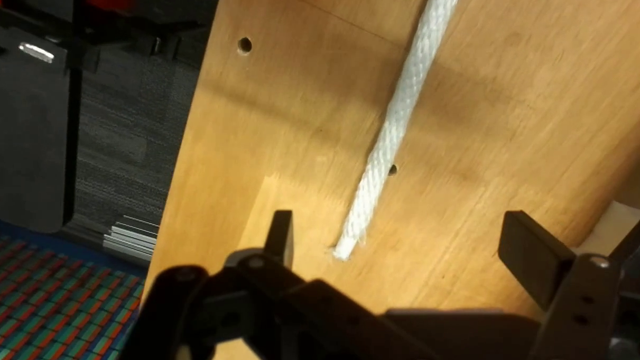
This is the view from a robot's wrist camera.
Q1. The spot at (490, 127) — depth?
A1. 26.4 cm.

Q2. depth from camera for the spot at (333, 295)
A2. 9.2 cm.

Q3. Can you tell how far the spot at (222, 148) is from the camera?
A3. 29.2 cm.

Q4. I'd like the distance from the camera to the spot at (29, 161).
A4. 31.8 cm.

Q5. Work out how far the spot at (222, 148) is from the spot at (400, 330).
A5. 23.8 cm.

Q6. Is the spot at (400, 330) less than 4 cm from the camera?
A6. No.

